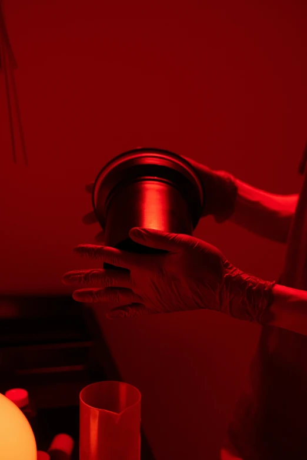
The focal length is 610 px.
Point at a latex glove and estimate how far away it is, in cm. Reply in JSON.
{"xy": [170, 279], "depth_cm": 67.0}
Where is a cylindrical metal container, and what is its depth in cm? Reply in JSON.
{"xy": [146, 196], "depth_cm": 65.3}
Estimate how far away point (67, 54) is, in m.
0.951
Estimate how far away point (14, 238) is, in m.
0.983
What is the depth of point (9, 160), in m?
0.956
